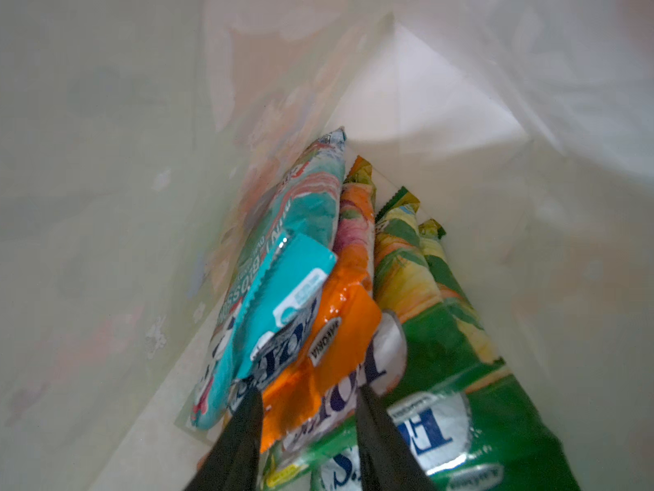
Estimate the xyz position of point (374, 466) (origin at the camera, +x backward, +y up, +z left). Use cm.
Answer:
(-7.2, -5.3, -1.2)

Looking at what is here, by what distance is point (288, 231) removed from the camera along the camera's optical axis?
0.110 metres

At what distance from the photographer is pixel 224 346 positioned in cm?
12.3

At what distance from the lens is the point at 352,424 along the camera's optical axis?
0.126m

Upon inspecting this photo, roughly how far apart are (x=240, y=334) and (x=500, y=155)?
18.2 centimetres

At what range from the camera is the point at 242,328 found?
0.112 metres

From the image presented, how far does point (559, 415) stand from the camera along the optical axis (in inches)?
5.51

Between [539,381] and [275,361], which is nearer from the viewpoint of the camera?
[275,361]

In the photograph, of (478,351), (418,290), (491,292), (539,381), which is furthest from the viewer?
(491,292)

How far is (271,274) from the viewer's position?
0.355ft

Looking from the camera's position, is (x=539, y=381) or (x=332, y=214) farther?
(x=539, y=381)

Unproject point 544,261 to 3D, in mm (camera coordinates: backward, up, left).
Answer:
(-156, -8, -116)

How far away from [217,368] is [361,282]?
0.075 meters

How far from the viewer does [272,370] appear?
0.117m

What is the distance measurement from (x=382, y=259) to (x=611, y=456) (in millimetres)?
122

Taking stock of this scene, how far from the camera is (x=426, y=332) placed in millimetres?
110

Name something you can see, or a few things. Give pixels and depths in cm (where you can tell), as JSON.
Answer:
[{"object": "paper bag", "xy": [50, 213]}, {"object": "orange pouch", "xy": [347, 323], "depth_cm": 10.9}, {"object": "green pouch", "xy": [475, 387]}]

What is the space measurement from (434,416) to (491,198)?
0.127 meters
